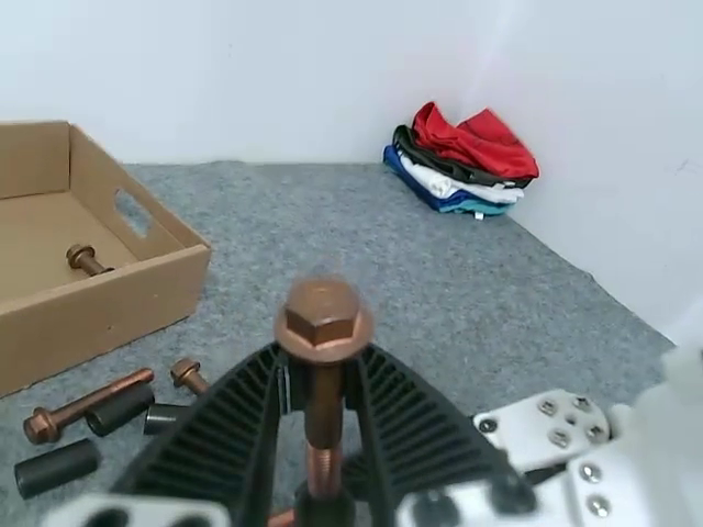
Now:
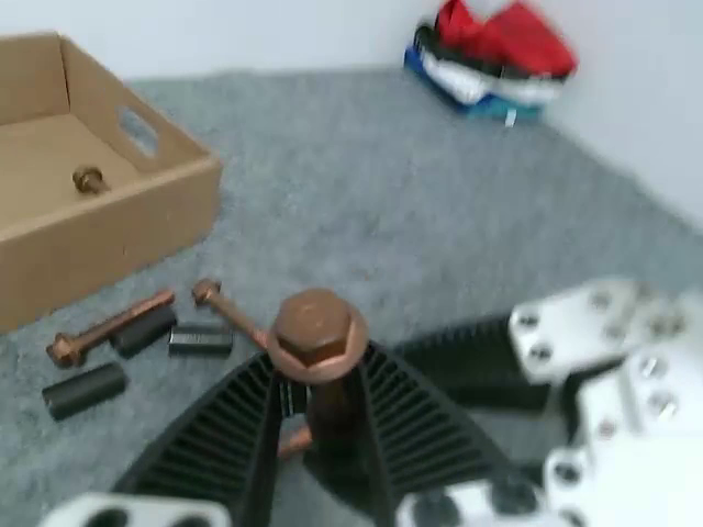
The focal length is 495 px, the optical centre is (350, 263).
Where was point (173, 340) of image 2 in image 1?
[149, 418]
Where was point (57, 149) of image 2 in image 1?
[52, 225]
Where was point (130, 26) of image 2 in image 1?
[133, 117]
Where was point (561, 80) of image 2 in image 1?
[525, 182]
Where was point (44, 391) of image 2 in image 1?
[16, 466]
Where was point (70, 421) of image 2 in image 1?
[39, 499]
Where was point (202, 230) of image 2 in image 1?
[185, 310]
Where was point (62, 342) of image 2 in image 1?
[40, 415]
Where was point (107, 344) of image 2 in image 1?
[83, 421]
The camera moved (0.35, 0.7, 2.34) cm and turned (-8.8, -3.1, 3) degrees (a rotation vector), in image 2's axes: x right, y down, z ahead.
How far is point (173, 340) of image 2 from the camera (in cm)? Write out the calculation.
Same point in image 1: (149, 418)
Lens distortion: small
Corrected for the turn = (149, 418) rotated by (8.8, 3.1, -3) degrees = (192, 345)
Parallax in x = 192 − 173 = 19 px
Pixels from centre = 192 − 350 = -158 px
Depth = (focal length × move right − pixels from centre × move ahead) ÷ parallax = (495 × 0.35 − (-158) × 2.34) ÷ 19 = (173.25 − (-369.72)) ÷ 19 = 542.97 ÷ 19 = 28.6 cm
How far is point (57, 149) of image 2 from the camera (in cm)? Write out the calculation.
Same point in image 1: (52, 225)
Lens distortion: small
Corrected for the turn = (52, 225) rotated by (8.8, 3.1, -3) degrees = (78, 164)
Parallax in x = 78 − 57 = 21 px
Pixels from centre = 78 − 350 = -272 px
Depth = (focal length × move right − pixels from centre × move ahead) ÷ parallax = (495 × 0.35 − (-272) × 2.34) ÷ 21 = (173.25 − (-636.48)) ÷ 21 = 809.73 ÷ 21 = 38.6 cm
